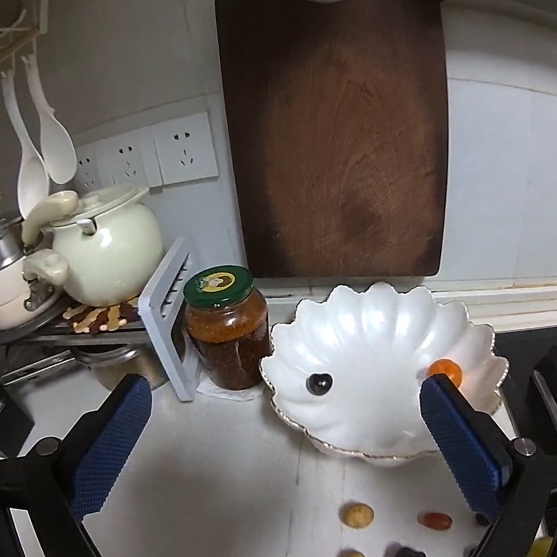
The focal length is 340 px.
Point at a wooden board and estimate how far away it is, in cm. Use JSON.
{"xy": [336, 93], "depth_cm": 33.8}
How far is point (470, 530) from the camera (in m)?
0.22
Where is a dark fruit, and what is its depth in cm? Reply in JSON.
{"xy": [317, 382], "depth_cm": 38.6}
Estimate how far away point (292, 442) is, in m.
0.35
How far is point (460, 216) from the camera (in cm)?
42.1
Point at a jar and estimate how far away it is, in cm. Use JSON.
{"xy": [227, 313], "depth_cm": 36.5}
